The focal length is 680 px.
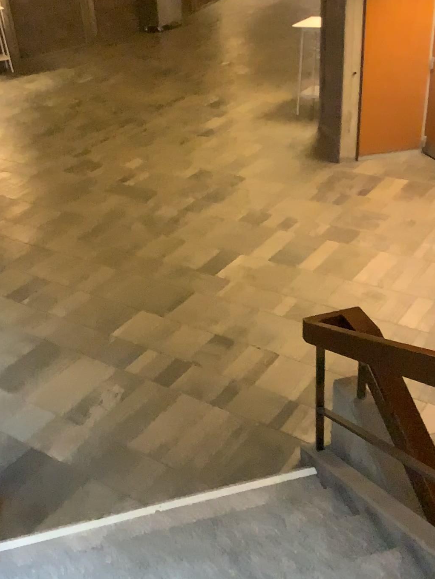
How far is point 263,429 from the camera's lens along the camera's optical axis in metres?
4.21

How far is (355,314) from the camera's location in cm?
334

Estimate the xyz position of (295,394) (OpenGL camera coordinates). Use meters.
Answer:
(0.51, -0.70, -4.49)

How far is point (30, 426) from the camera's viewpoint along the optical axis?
14.3 ft

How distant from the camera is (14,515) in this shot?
3.66m

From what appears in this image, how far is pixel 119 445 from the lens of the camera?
418 centimetres

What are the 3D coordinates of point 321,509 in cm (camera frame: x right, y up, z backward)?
(49, -104, -320)

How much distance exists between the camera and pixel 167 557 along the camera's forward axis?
2996 millimetres

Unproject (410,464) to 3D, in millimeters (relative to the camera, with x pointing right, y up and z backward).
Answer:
(870, -792, -3076)

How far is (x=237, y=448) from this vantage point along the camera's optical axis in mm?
4073

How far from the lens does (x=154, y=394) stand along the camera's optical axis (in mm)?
4626

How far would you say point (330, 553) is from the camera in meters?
2.78
